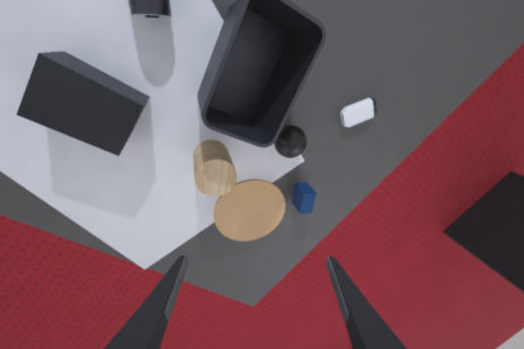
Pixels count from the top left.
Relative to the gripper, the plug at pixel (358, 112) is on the right.
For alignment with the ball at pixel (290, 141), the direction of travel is right.
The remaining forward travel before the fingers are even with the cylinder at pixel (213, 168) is 4 in.
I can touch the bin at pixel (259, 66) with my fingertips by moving 0 in to the right, 5 in up and 6 in forward.
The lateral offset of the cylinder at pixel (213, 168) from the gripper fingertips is 2 in to the left.
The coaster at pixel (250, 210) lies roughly 7 in from the fingertips.
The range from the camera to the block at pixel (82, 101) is 8 in.
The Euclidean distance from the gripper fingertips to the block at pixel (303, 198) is 7 in.
